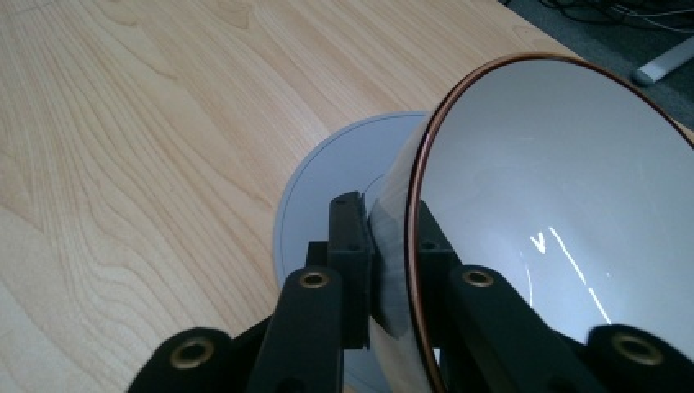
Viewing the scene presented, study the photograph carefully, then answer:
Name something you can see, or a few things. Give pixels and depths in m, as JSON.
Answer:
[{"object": "grey bowl", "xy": [558, 203], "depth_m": 0.152}, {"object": "flat grey plate", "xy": [344, 172], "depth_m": 0.193}]

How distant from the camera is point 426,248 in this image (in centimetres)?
7.8

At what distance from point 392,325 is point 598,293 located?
112mm

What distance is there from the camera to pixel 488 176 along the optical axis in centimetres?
15.0

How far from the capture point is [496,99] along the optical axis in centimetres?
12.0

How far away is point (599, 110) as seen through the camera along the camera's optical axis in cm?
12.3

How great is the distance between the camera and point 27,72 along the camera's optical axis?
0.721ft

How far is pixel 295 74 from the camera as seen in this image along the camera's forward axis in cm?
23.3

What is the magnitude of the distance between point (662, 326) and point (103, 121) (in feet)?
0.895

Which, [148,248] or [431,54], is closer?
[148,248]

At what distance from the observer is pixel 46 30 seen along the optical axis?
239 mm

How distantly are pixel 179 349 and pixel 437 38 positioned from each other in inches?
10.38

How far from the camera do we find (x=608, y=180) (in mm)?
138

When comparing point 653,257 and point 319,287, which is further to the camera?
point 653,257

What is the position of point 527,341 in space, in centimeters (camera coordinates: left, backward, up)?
(-2.7, -5.3, -2.2)

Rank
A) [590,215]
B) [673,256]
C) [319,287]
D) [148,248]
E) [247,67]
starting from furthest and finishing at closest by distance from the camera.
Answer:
[247,67] → [148,248] → [590,215] → [673,256] → [319,287]

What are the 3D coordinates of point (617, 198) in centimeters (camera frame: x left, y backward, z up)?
(-10.5, -13.7, -0.1)

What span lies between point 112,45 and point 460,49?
24.0 cm
